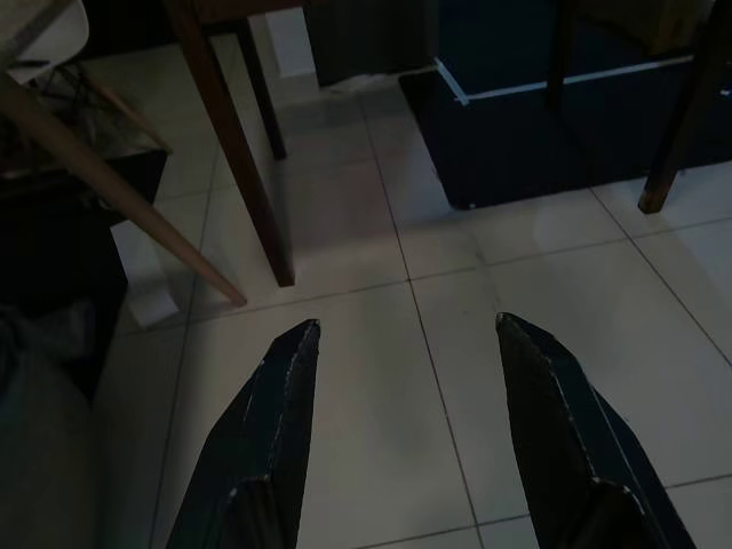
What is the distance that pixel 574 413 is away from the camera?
0.074m

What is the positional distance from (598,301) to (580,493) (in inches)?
38.87

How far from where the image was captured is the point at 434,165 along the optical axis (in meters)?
1.327

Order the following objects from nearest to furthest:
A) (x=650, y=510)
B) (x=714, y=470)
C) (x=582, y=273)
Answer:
(x=650, y=510), (x=714, y=470), (x=582, y=273)

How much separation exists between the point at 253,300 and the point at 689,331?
2.949 feet

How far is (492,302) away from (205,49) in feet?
2.312

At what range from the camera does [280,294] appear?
1.070 metres

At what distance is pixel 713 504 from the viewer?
0.699 meters

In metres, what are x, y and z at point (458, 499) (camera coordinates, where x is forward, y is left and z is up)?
(0.743, -0.143, -0.364)

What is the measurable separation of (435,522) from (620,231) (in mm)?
766

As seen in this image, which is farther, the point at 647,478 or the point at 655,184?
the point at 655,184

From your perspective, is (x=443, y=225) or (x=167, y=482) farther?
(x=443, y=225)

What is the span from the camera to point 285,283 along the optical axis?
3.524 feet

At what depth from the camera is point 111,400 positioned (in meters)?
0.939

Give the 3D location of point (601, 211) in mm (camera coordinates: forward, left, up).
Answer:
(1127, -563, 147)

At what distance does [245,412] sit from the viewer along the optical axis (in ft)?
0.247

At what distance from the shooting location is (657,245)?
1.037m

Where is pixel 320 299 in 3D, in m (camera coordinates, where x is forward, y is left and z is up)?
(1.047, 0.107, -0.061)

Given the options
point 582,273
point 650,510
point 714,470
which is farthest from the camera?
point 582,273

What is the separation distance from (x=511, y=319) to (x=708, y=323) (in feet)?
3.282

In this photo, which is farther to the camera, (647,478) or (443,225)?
(443,225)

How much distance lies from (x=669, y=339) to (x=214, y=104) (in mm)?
930

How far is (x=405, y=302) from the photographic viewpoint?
1.010 meters
